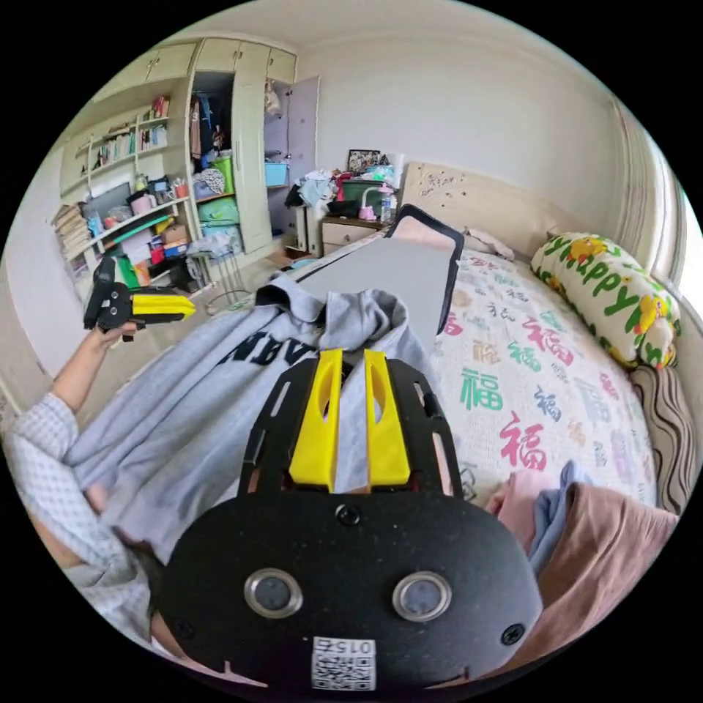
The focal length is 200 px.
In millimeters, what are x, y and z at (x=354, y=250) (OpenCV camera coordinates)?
(10, -612, 1107)

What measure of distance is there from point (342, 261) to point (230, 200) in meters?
2.076

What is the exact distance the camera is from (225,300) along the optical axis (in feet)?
5.700

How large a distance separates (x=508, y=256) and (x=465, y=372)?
5.276 ft

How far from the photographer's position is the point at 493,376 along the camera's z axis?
43.8cm

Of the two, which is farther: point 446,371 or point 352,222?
point 352,222

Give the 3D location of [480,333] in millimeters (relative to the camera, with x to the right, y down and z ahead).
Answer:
(400, -70, 568)

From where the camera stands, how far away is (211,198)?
1.521 metres

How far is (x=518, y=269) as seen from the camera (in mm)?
1185

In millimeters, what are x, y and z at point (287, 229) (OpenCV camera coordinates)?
(-1017, -1974, 2771)

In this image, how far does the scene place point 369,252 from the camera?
1.074 metres

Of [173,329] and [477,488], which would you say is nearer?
[477,488]

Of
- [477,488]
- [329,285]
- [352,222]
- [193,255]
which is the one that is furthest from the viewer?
[352,222]

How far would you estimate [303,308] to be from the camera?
1.673 ft

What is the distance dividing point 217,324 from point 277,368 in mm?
264

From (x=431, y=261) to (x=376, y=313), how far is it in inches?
33.31

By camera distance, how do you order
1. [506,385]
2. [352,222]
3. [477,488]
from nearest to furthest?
[477,488] → [506,385] → [352,222]

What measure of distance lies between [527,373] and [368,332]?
45.5 centimetres

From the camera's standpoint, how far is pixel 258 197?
194.8 cm

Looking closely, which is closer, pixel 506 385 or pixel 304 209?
pixel 506 385

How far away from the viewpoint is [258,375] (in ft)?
1.235

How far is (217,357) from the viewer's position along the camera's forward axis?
0.400 meters

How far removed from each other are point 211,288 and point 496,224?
310.6cm
